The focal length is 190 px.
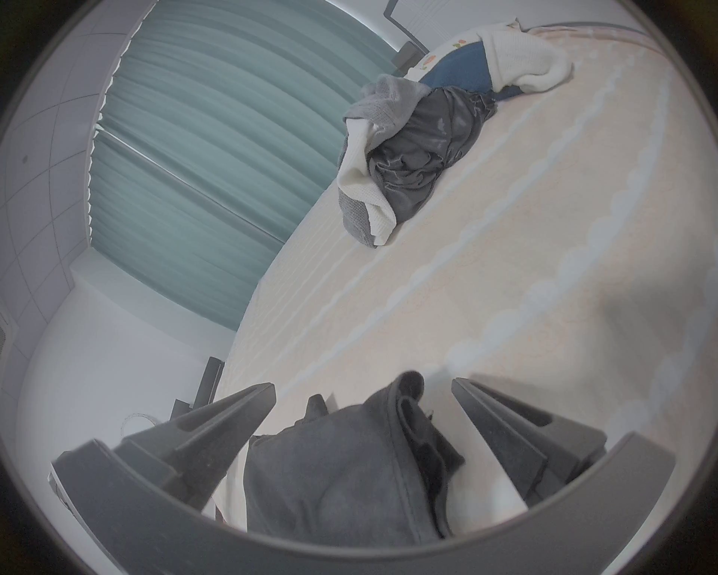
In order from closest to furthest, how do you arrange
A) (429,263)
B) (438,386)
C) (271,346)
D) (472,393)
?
(472,393)
(438,386)
(429,263)
(271,346)

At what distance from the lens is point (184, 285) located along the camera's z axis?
1.741m

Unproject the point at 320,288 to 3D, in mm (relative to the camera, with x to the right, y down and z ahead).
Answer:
(-66, 0, 331)

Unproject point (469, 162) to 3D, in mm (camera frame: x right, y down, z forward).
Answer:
(126, -143, 179)

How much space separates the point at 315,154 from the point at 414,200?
1.361 meters

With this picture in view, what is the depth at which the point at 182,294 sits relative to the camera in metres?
1.805

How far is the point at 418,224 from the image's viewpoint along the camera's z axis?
20.0 cm

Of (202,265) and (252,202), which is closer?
(252,202)

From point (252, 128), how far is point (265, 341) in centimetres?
144.3

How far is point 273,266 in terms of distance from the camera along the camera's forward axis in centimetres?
117.2

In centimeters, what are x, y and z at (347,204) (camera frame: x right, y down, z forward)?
(-1.4, -11.0, 24.2)

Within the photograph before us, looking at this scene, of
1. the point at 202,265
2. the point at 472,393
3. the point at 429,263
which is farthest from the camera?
the point at 202,265

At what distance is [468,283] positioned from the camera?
0.403 feet

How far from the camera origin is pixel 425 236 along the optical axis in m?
0.183

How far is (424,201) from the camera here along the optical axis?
213 mm

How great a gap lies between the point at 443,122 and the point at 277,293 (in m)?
0.620

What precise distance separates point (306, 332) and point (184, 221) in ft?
6.326

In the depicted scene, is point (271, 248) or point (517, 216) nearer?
point (517, 216)

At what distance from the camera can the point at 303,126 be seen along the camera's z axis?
105.8cm

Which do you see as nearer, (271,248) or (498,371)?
(498,371)

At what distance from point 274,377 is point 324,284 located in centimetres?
19.1

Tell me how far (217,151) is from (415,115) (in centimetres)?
160.7

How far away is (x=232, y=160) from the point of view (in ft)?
3.660
